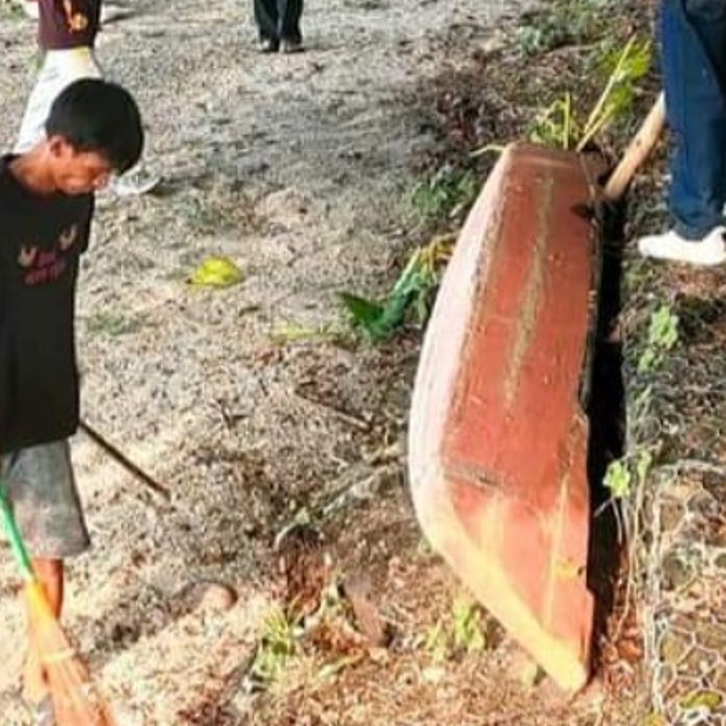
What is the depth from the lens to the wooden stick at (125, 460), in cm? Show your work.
Edge pixels: (79, 423), (170, 500)
Physical size parallel to the image plane ≈ 34.6 cm
Apparent size = sqrt((170 - 79)^2 + (500 - 423)^2) = 119 px
Focal length ≈ 1740 px
Distance = focal length * physical size / apparent size = 1740 * 34.6 / 119 = 505.9 cm
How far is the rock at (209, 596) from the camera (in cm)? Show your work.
Edge pixels: (180, 596), (238, 596)
Physical size parallel to the image plane ≈ 15.2 cm
Apparent size = 238 - 180 = 58 px
Distance = focal length * physical size / apparent size = 1740 * 15.2 / 58 = 456.0 cm
